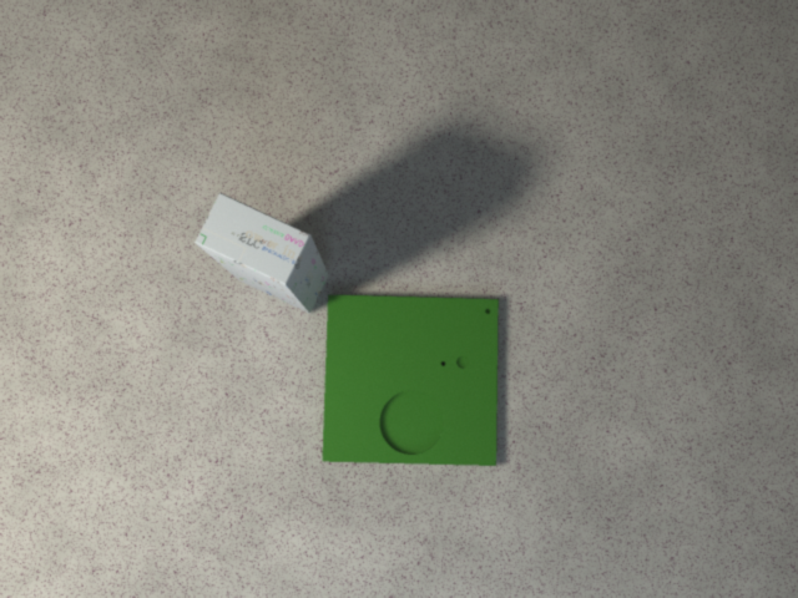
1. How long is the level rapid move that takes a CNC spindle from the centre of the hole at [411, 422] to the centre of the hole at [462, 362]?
7 cm
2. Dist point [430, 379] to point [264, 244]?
24 cm
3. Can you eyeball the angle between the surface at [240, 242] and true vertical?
90°
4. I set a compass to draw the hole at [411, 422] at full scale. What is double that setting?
5 cm
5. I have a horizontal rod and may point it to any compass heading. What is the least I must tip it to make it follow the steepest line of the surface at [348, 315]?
0°
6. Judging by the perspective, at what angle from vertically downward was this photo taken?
7°
